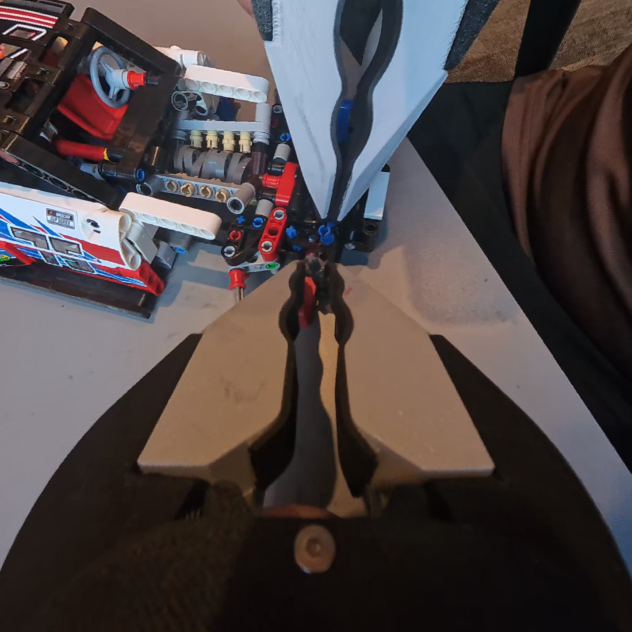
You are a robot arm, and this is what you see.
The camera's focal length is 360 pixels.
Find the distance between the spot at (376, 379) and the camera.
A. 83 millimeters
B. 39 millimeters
A
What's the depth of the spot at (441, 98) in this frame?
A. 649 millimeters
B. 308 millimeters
B
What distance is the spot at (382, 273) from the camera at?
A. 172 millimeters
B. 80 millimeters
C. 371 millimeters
A
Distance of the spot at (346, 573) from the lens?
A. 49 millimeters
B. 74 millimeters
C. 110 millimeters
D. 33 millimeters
A
